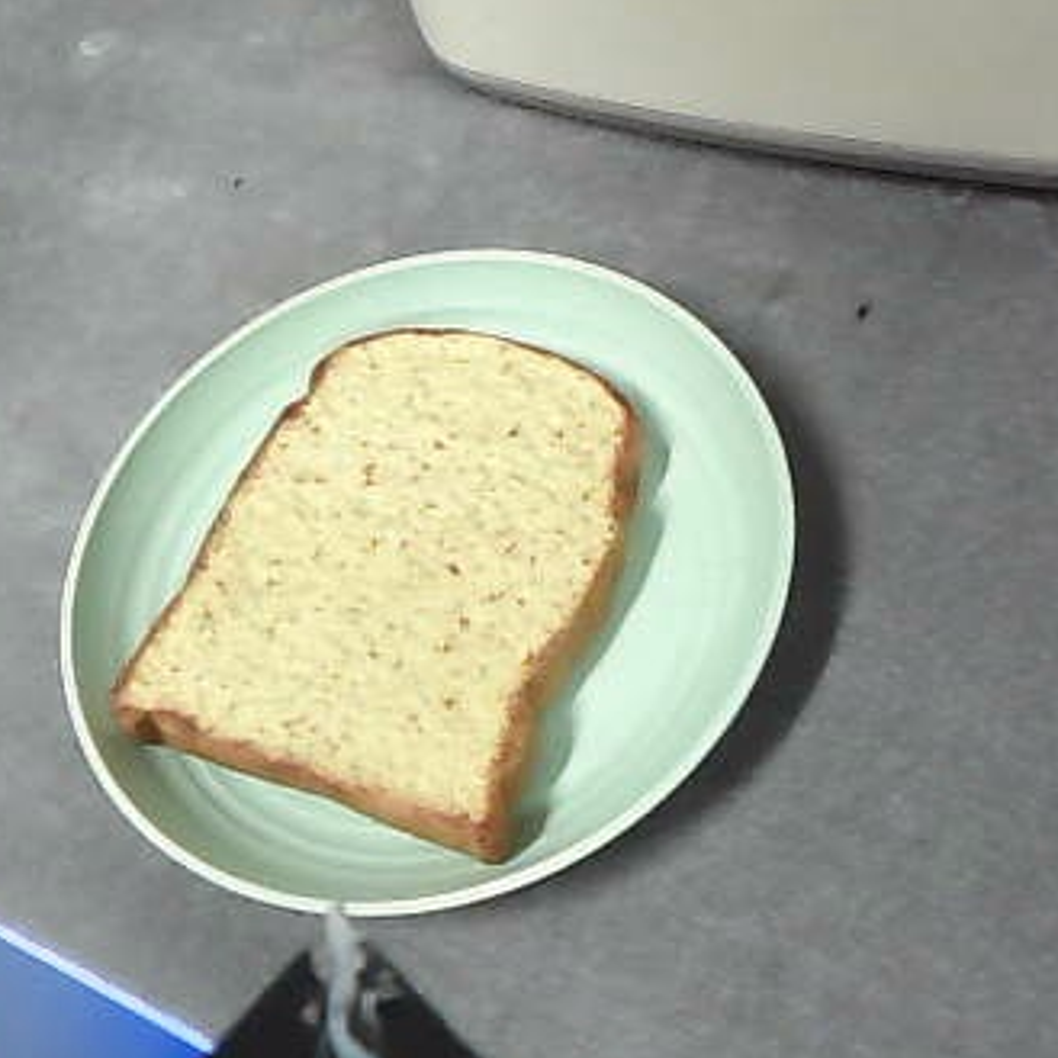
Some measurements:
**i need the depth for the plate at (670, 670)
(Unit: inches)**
Approx. 14.4 inches.

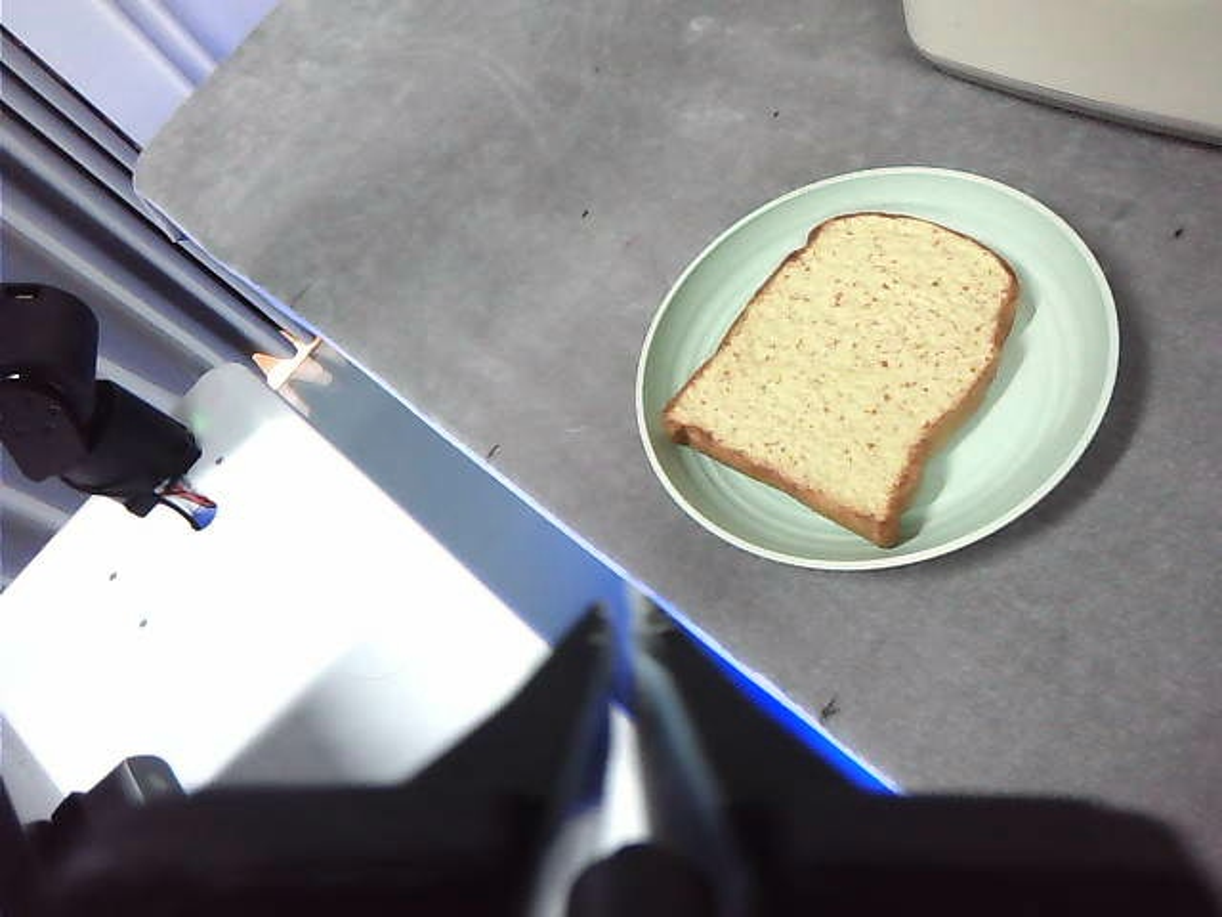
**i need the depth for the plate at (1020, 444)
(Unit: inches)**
Approx. 13.5 inches.

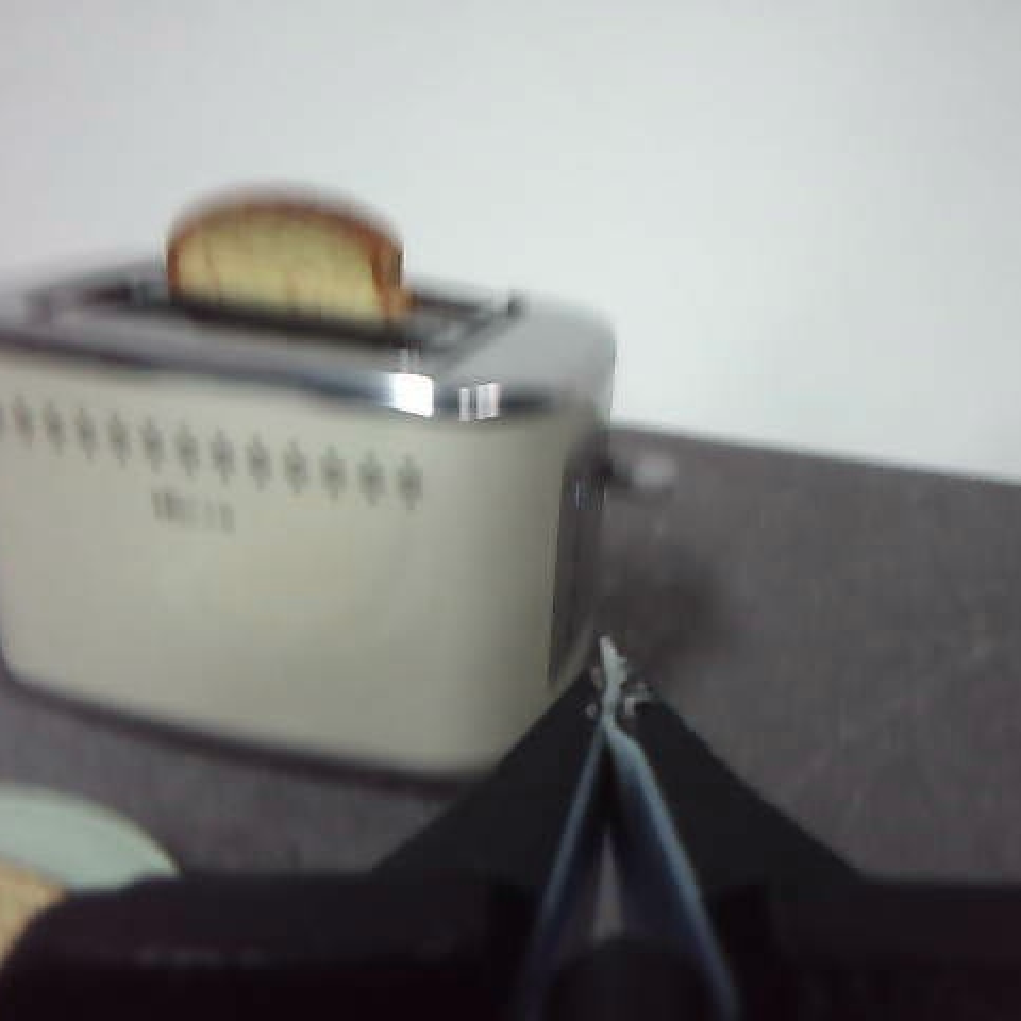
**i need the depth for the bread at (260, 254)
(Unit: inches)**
Approx. 13.9 inches.

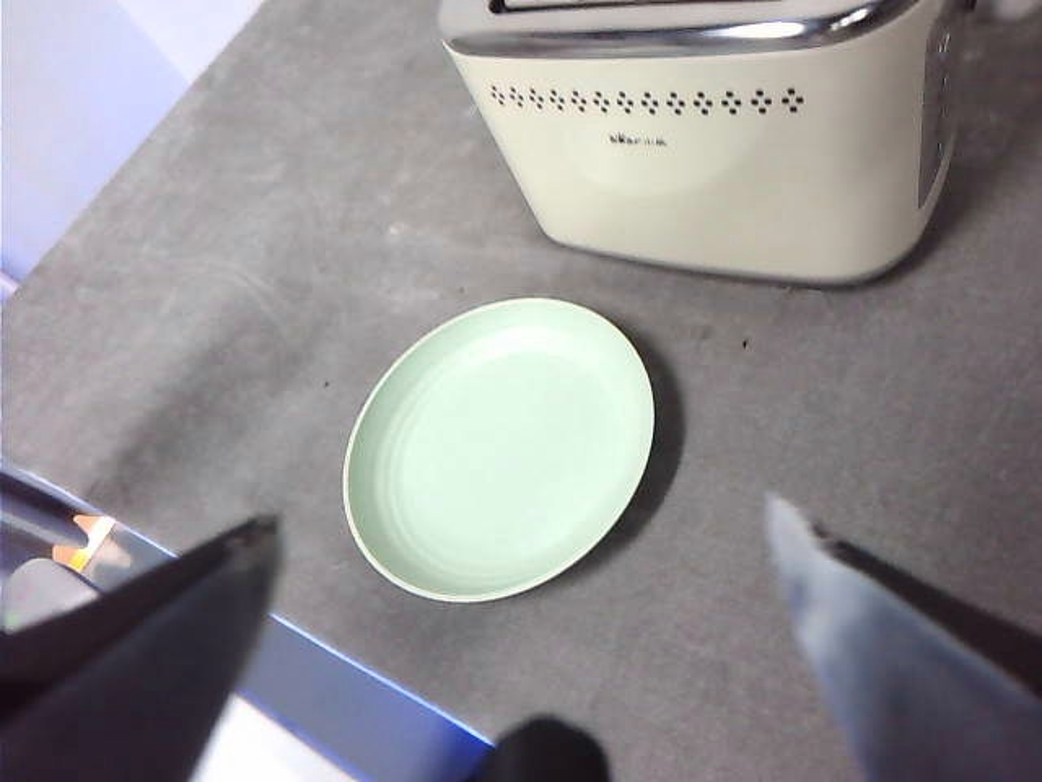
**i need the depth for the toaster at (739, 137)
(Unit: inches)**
Approx. 13.5 inches.

